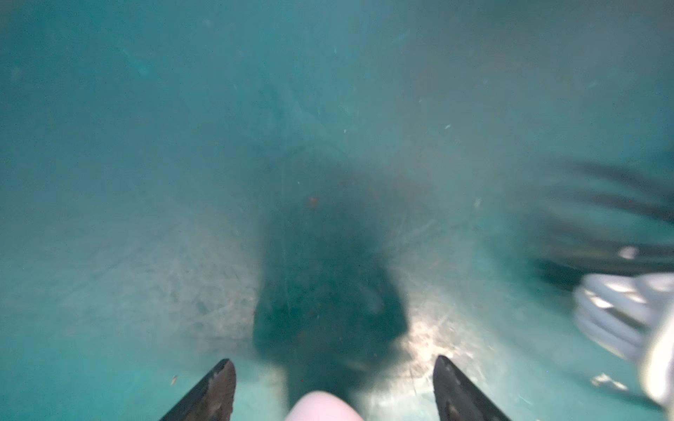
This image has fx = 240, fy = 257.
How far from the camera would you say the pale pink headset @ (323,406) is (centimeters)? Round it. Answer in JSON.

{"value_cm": 11}

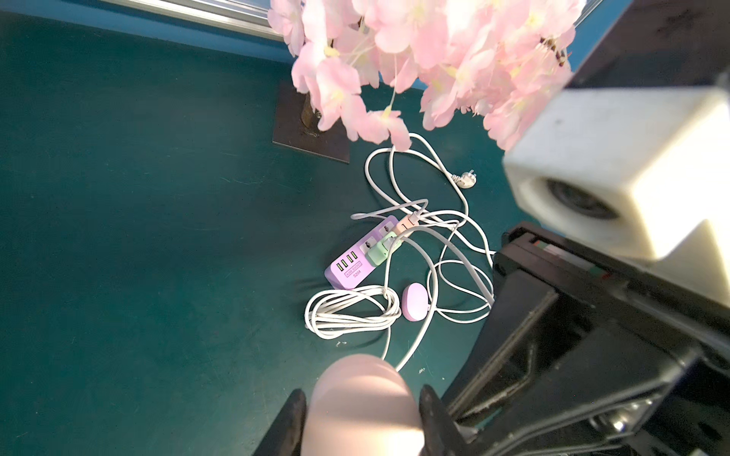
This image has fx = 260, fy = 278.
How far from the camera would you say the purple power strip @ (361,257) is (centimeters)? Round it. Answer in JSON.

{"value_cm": 40}

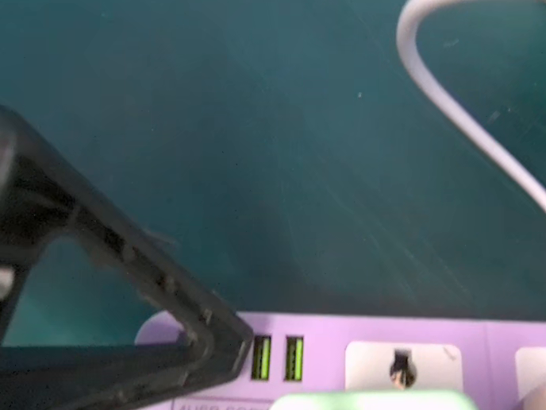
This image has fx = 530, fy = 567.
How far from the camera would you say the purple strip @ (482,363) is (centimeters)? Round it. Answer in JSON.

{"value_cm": 15}

